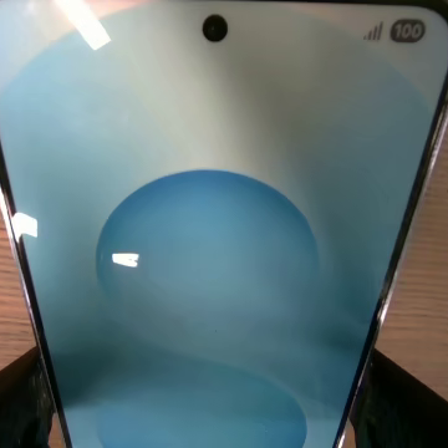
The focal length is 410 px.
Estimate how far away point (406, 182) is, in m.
0.07
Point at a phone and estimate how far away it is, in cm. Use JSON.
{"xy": [214, 130], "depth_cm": 6.1}
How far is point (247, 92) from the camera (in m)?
0.06
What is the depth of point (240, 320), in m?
0.08
